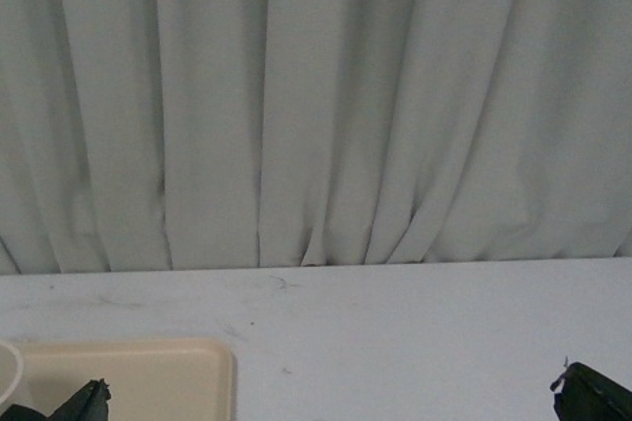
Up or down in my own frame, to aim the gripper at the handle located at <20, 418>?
Move the gripper down.
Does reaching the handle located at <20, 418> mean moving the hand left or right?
Easy: left.
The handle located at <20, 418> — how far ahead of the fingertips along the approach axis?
Something like 0.167 metres.
